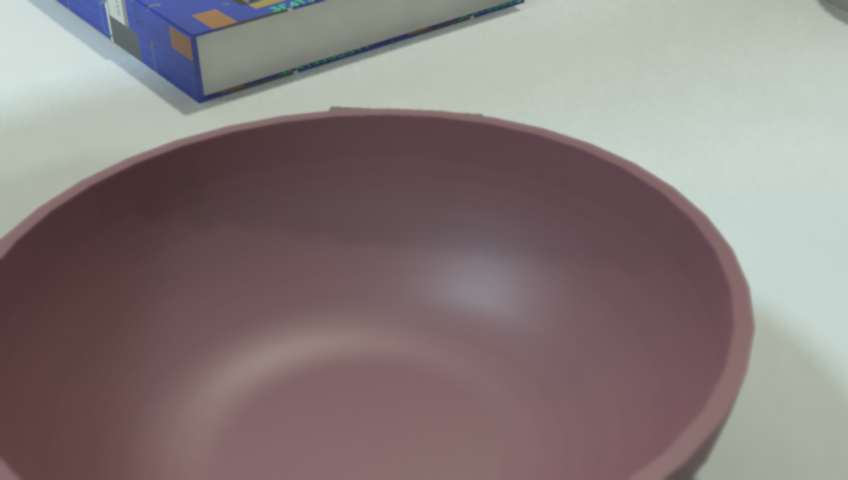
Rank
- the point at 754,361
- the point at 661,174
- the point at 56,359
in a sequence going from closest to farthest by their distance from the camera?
the point at 56,359 < the point at 754,361 < the point at 661,174

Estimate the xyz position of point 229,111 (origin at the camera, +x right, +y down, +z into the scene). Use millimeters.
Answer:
(-56, -37, 344)

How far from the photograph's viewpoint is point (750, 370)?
237 mm

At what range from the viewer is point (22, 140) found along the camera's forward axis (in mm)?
332

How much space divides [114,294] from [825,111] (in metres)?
0.207

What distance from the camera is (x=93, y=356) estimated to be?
0.717ft

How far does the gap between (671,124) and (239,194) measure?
0.137 m

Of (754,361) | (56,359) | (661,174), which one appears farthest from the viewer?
(661,174)

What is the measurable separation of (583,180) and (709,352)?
0.052 meters

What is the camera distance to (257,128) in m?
0.243

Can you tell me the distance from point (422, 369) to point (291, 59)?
158 mm

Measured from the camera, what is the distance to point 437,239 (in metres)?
0.248

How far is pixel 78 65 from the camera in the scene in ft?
1.238

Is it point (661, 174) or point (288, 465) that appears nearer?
point (288, 465)

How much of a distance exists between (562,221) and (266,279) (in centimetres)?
6.2

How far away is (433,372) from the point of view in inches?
9.16

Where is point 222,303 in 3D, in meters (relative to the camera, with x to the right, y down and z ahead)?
(-0.041, 0.013, 0.240)

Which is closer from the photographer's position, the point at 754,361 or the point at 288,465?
the point at 288,465

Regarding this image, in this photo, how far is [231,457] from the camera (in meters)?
0.214

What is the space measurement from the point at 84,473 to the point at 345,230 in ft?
0.256

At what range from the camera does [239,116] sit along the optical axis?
341mm

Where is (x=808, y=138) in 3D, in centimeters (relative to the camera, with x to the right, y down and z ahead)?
(10.3, -2.7, 32.0)
